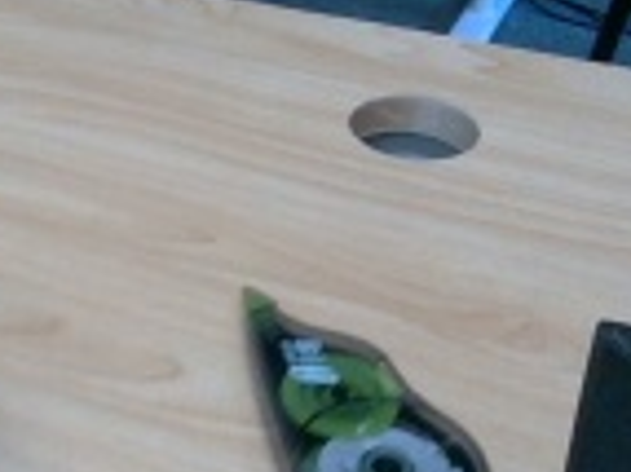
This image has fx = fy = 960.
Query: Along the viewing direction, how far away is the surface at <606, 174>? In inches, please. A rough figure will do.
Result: 15 inches.
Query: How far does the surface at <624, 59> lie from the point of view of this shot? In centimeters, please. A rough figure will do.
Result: 117 centimeters.
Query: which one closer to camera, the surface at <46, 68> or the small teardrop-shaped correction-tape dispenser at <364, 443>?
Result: The small teardrop-shaped correction-tape dispenser at <364, 443>.
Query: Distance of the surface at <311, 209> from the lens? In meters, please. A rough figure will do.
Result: 0.35 meters.
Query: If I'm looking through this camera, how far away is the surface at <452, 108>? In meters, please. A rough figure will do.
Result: 0.42 meters.
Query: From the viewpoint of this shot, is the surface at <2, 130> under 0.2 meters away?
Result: No.
